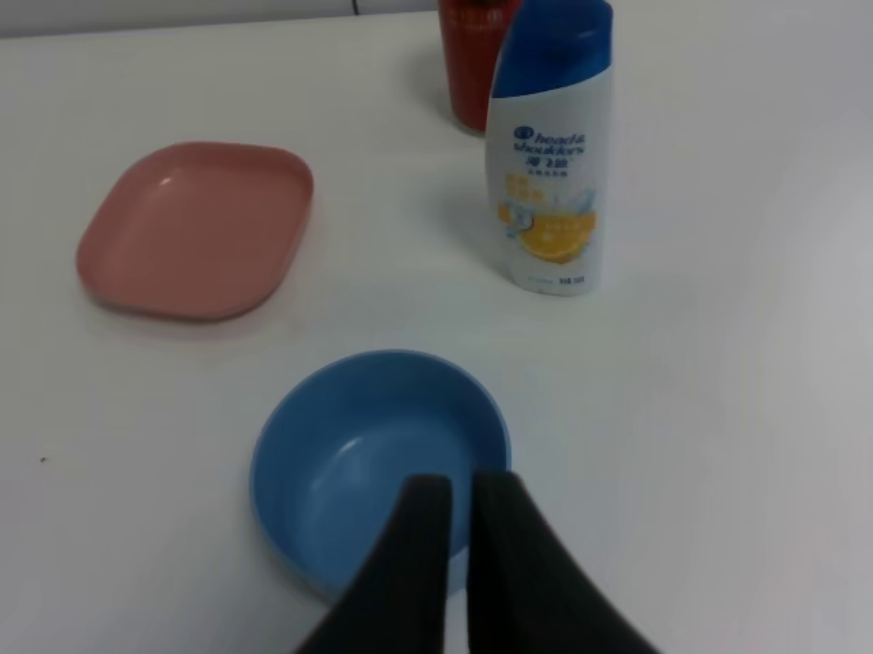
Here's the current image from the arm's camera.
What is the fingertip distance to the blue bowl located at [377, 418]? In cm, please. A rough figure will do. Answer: About 29 cm.
